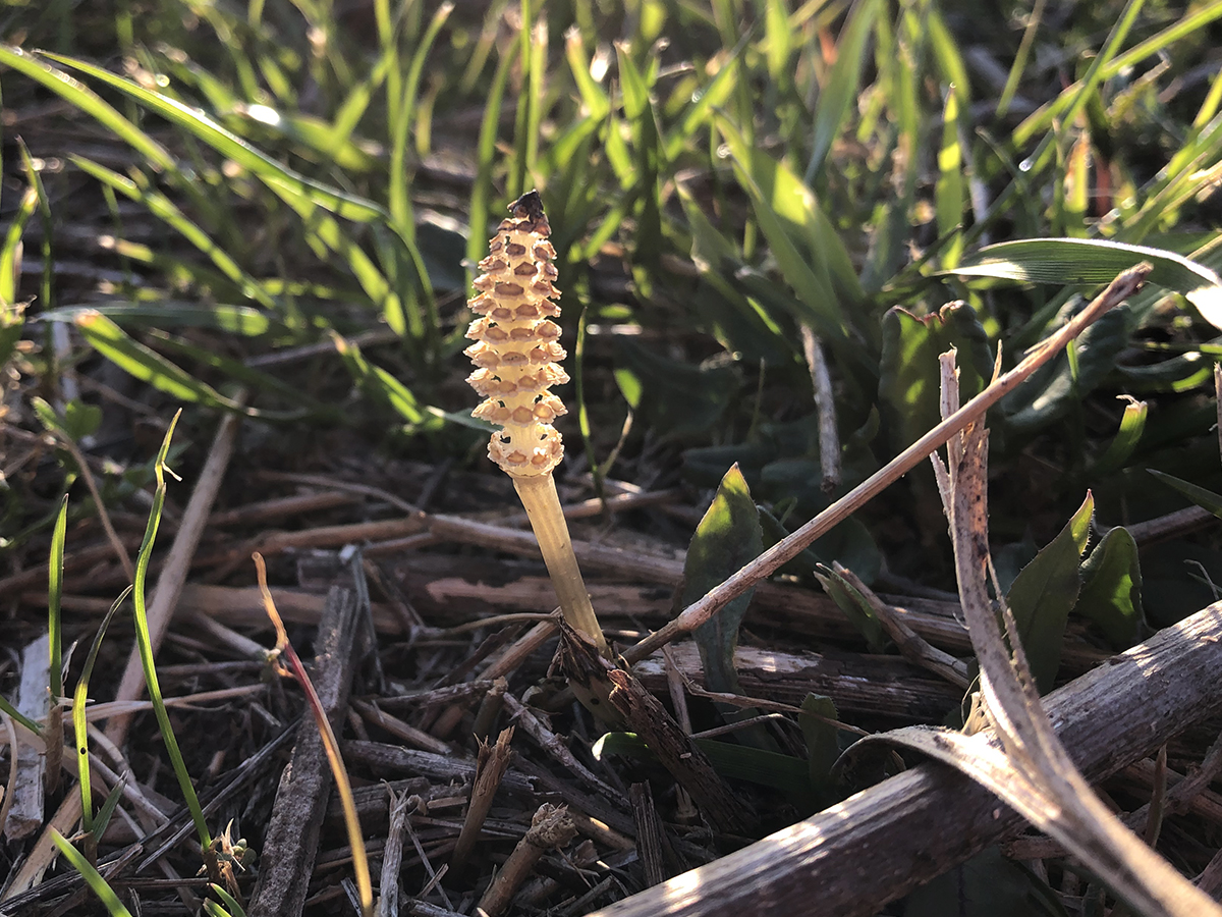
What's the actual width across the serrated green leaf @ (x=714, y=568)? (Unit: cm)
About 1.3 centimetres, judging by the image.
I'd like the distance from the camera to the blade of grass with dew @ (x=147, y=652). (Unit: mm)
I'd say 201 millimetres.
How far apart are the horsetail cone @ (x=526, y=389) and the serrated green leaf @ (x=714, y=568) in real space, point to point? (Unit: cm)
Close to 6.0 centimetres.
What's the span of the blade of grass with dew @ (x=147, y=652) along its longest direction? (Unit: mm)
around 77 millimetres
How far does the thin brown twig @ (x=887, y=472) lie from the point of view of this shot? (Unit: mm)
The depth is 195 millimetres.
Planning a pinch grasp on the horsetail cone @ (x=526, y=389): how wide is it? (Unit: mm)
It's about 14 millimetres across.
